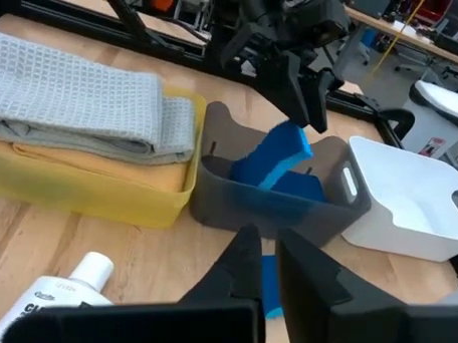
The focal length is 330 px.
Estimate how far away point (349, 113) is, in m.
0.686
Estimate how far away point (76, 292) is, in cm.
23.9
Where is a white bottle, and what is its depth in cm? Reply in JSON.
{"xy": [53, 291], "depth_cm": 23.4}
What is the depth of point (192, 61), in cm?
59.8
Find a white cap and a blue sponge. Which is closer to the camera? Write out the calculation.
White cap: pixel (91, 272), depth ≈ 25.7 cm
Blue sponge: pixel (283, 150), depth ≈ 34.2 cm
Comparison: 25.7 < 34.2
Closer to the camera: white cap
